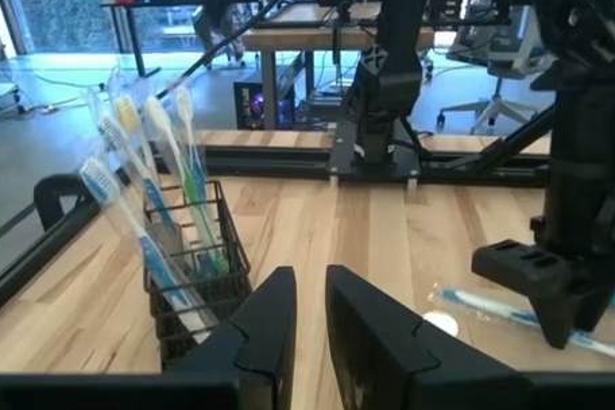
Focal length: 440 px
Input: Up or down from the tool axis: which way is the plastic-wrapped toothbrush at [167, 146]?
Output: down
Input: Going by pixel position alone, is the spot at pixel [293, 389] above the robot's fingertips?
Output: no
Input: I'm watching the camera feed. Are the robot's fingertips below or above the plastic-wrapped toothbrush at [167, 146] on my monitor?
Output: below
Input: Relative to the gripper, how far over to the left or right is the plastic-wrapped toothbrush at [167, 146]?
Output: left: 10.6 cm
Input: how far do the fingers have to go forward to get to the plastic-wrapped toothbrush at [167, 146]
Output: ~28.9 cm
